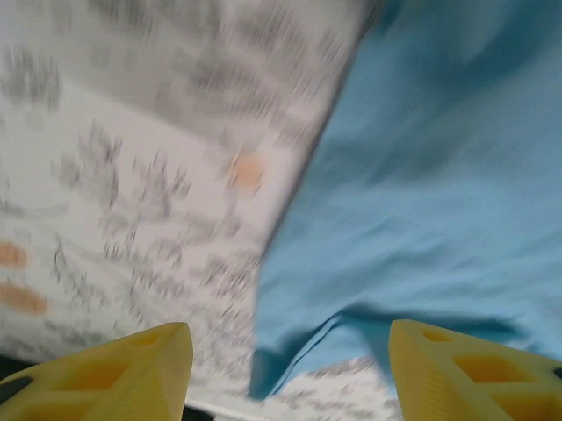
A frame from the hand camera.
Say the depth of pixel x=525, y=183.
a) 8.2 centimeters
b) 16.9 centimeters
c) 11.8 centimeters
c)
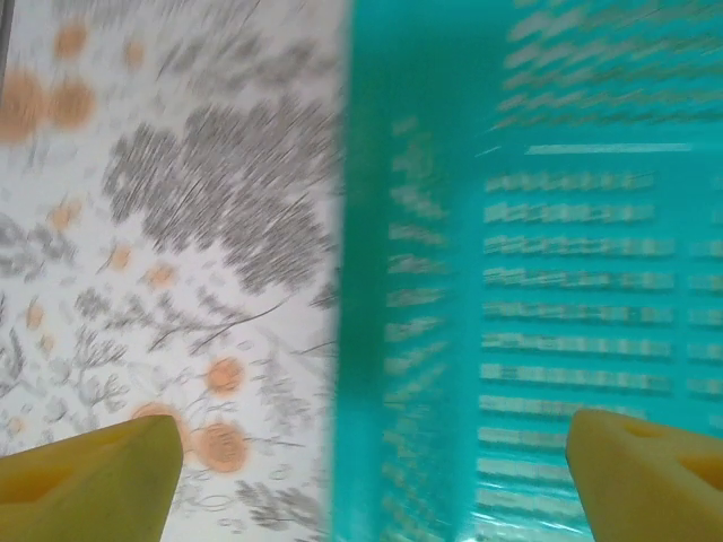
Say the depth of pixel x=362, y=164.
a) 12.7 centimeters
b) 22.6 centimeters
b)
